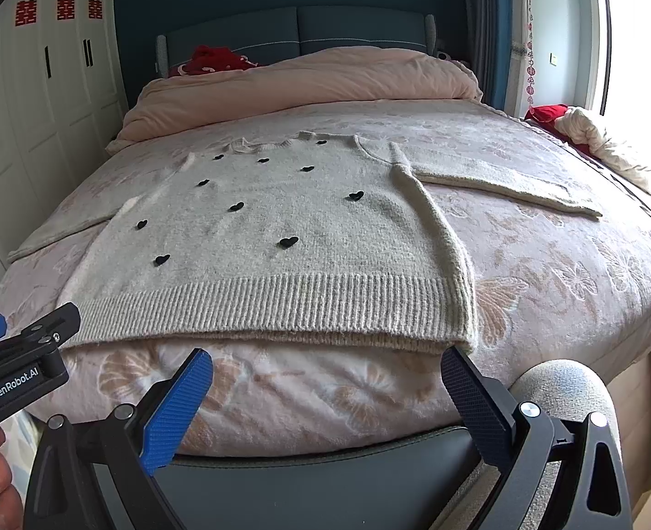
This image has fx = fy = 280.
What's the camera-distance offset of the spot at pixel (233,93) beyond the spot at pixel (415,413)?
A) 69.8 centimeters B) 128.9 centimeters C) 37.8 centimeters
A
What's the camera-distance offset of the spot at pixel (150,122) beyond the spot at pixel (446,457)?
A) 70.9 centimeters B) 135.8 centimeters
A
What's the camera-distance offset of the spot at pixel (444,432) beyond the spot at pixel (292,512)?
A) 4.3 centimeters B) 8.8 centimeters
A
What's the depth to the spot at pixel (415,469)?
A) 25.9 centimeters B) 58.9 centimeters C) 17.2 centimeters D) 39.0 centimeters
C
